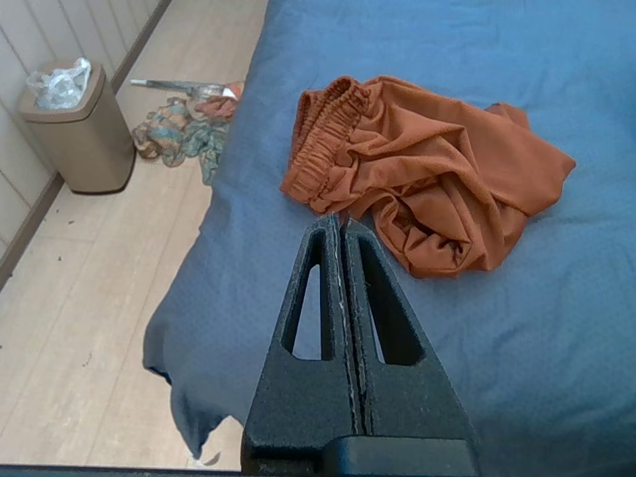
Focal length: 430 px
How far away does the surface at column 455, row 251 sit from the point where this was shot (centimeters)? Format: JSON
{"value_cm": 39.8}

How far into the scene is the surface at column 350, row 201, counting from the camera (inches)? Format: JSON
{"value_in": 16.7}

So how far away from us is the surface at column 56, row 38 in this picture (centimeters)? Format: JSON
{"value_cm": 116.5}

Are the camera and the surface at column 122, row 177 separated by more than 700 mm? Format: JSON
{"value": true}

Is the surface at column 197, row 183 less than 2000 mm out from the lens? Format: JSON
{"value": true}

